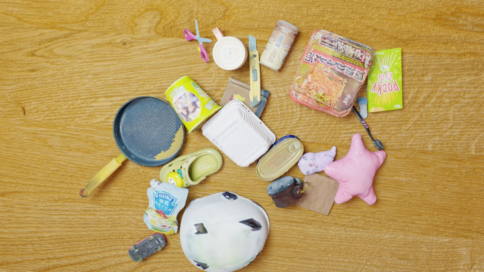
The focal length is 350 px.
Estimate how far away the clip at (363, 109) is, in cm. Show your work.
Edge pixels: (361, 97), (366, 118)
Actual span ~ 5.6 cm
Span in the image = sqrt((366 - 361)**2 + (118 - 97)**2) = 22 px
Distance = focal length * actual span / span in the image = 350 * 5.6 / 22 = 89.1 cm
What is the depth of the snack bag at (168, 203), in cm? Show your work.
Edge pixels: (169, 183), (155, 231)
Actual span ~ 14.1 cm
Span in the image = sqrt((169 - 155)**2 + (231 - 183)**2) = 50 px
Distance = focal length * actual span / span in the image = 350 * 14.1 / 50 = 98.7 cm
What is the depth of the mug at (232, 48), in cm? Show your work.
Edge pixels: (218, 27), (218, 66)
Actual span ~ 9.6 cm
Span in the image = 66 - 27 = 39 px
Distance = focal length * actual span / span in the image = 350 * 9.6 / 39 = 86.2 cm
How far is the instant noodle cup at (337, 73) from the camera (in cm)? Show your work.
Edge pixels: (347, 38), (318, 110)
Actual span ~ 19.5 cm
Span in the image = sqrt((347 - 318)**2 + (110 - 38)**2) = 78 px
Distance = focal length * actual span / span in the image = 350 * 19.5 / 78 = 87.5 cm
